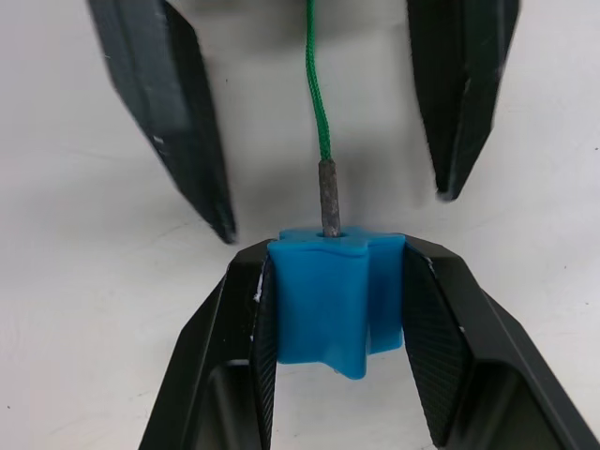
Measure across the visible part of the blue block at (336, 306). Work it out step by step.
True size ≈ 3.0 cm
Endpoints: (336, 238), (336, 369)
Size in pixels = 369 - 238 = 131 px
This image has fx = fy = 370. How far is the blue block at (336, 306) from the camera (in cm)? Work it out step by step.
Distance from the camera = focal length · true size / size in pixels = 370 · 3.0 / 131 = 8.5 cm
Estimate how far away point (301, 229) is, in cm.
10.3
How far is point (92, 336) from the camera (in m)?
0.106
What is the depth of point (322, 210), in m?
0.094
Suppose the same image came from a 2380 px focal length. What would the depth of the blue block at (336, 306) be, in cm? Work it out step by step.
Distance from the camera = focal length · true size / size in pixels = 2380 · 3.0 / 131 = 54.5 cm
